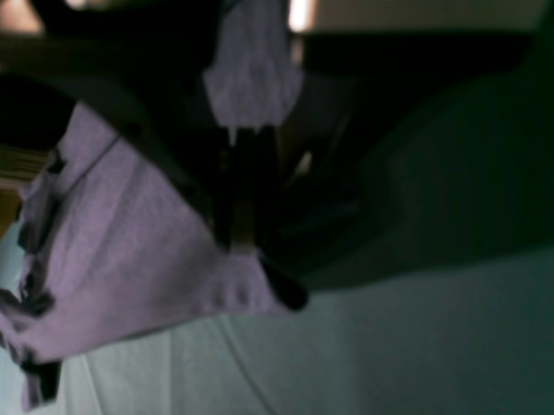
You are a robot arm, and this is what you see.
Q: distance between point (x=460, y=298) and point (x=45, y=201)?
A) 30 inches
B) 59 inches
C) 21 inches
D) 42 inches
C
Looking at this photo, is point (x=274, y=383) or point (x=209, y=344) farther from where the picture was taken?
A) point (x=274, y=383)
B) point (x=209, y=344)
B
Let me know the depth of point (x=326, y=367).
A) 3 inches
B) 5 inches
B
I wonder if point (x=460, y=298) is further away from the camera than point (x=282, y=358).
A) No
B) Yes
A
